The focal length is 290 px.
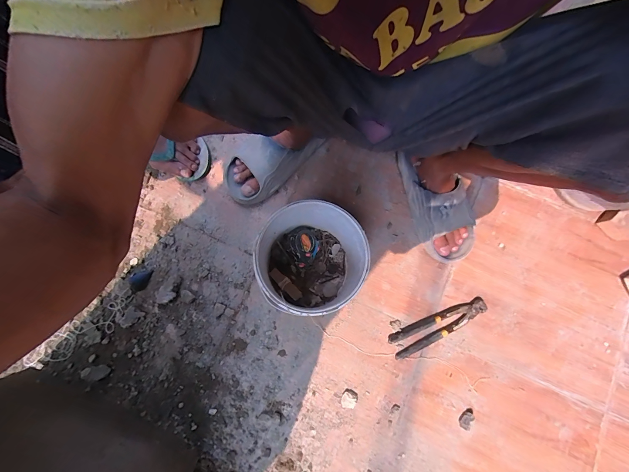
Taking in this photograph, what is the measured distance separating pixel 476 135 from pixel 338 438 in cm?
59.4

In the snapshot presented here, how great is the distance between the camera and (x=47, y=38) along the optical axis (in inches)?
5.65

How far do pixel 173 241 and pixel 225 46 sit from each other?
530 millimetres

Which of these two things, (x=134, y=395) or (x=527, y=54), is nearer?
(x=527, y=54)

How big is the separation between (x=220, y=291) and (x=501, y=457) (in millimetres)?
669

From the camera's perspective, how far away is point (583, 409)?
605 millimetres

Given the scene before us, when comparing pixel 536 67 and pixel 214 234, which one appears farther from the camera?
pixel 214 234

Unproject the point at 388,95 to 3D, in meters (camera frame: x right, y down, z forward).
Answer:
(0.093, -0.177, 0.361)

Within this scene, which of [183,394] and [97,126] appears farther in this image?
[183,394]

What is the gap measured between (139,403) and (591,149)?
77.6 centimetres

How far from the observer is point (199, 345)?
0.602 meters

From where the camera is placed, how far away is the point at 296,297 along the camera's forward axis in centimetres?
57.7

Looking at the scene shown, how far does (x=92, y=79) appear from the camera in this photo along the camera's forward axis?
0.162 m

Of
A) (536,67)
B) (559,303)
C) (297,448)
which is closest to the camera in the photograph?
(536,67)

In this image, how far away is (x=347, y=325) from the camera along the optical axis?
620 mm

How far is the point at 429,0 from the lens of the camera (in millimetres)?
246

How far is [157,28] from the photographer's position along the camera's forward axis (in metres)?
0.164

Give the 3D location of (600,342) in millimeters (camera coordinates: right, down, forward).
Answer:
(626, 234, 629)

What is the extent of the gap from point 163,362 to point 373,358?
44.0 centimetres

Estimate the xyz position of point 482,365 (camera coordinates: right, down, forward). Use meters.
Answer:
(0.360, 0.277, 0.614)

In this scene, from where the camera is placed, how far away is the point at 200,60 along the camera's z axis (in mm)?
198

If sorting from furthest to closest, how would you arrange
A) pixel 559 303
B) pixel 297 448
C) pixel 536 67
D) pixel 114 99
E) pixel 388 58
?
pixel 559 303 > pixel 297 448 > pixel 388 58 > pixel 536 67 > pixel 114 99

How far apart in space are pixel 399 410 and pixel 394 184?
492mm
